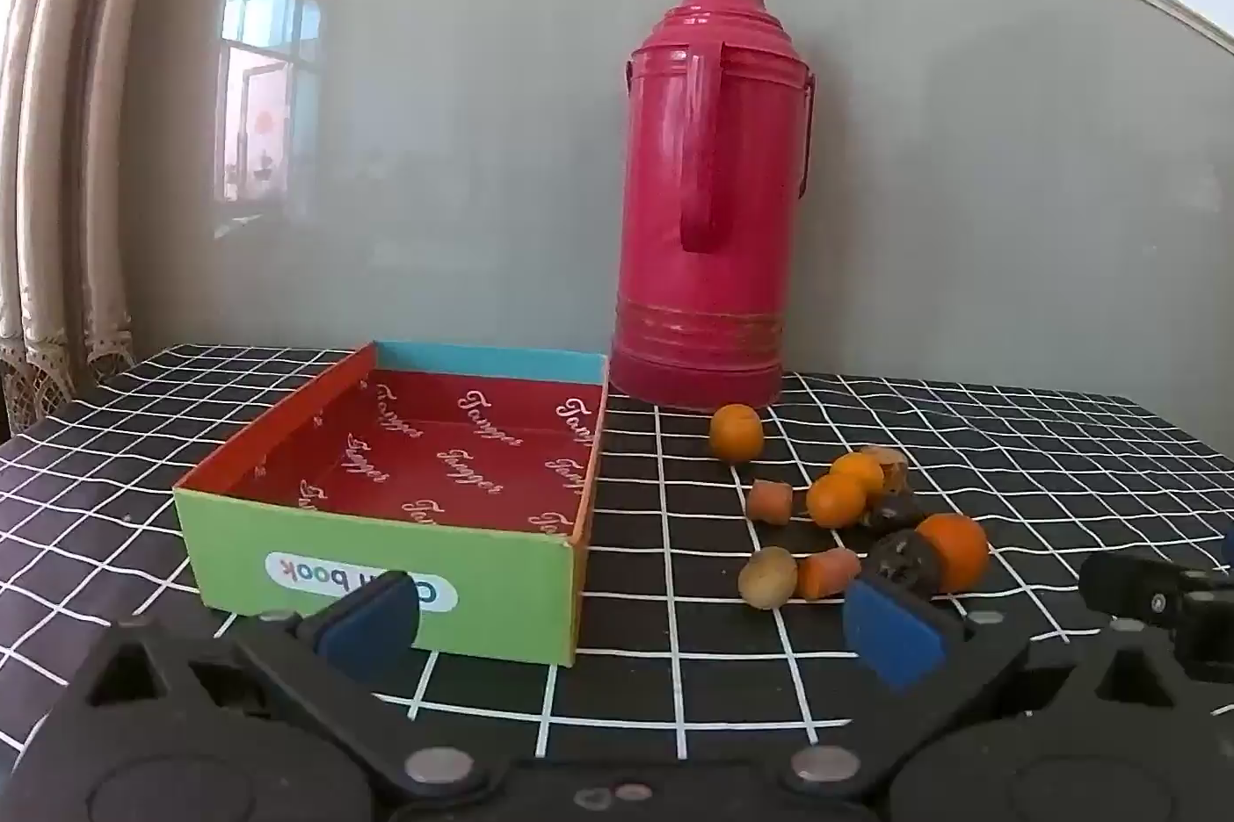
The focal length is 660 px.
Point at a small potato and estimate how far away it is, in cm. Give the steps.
Location: (767, 575)
Opposite edges: (745, 602), (792, 556)
Size in the image = sqrt((792 - 745)^2 + (602 - 556)^2) = 66 px
Physical size ≈ 2.8 cm
Distance = focal length * physical size / size in the image = 660 * 2.8 / 66 = 28.0 cm
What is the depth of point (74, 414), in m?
0.393
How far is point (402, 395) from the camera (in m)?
0.435
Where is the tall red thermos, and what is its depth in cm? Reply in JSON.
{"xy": [707, 196], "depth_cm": 42.7}
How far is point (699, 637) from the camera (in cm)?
25.5
